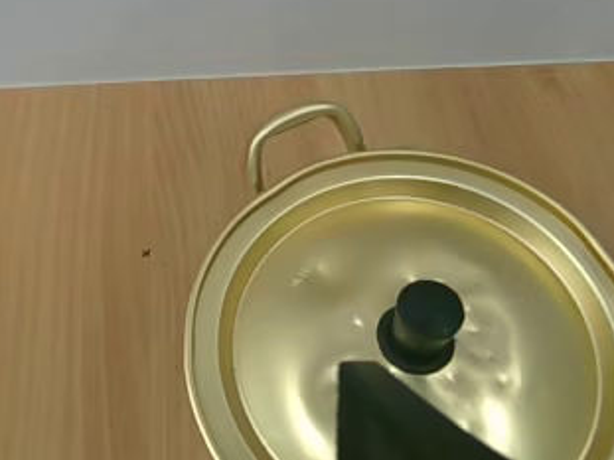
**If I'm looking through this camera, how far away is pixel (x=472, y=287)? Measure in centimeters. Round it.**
The depth is 30 cm.

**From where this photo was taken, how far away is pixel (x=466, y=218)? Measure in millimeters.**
322 mm or so.

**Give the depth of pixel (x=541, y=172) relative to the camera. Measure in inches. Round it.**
Close to 17 in.

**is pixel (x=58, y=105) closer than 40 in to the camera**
yep

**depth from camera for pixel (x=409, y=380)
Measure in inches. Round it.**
It's 11 in away.

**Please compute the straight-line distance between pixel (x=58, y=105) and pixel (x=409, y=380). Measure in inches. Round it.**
~11 in

